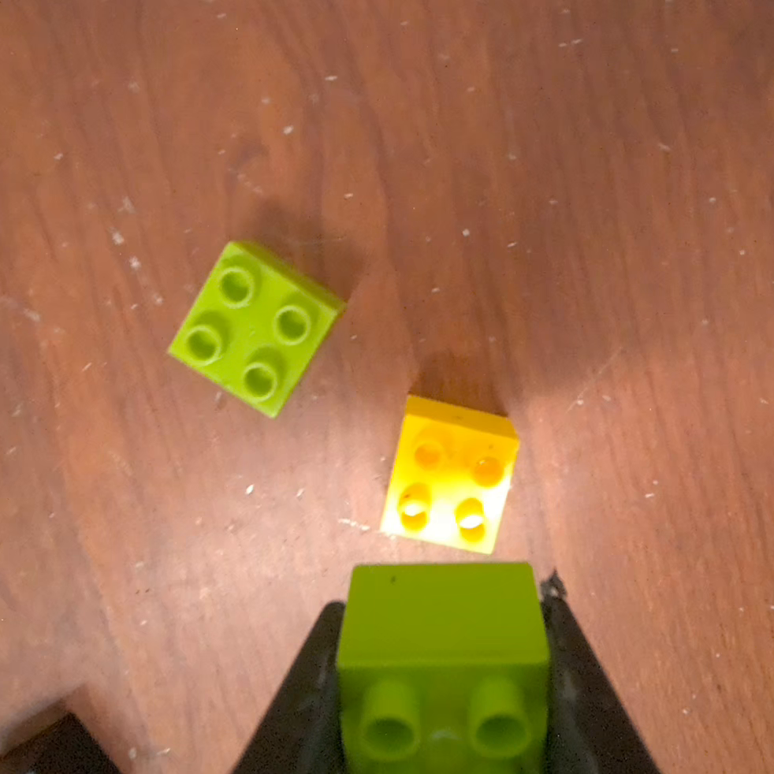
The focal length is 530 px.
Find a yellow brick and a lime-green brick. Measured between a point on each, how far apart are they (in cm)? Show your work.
Yellow brick: pixel (457, 447), depth ~ 14.1 cm
Lime-green brick: pixel (263, 315), depth ~ 13.4 cm
Difference in the image plane ~ 5.8 cm
Depth difference = 14.1 - 13.4 = 0.7 cm
Straight-line distance = sqrt(difference in the image plane**2 + depth difference**2) = sqrt(5.8**2 + 0.7**2) = 5.8 cm
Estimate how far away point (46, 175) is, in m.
0.144
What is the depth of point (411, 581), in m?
0.089
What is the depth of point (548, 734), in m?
0.079
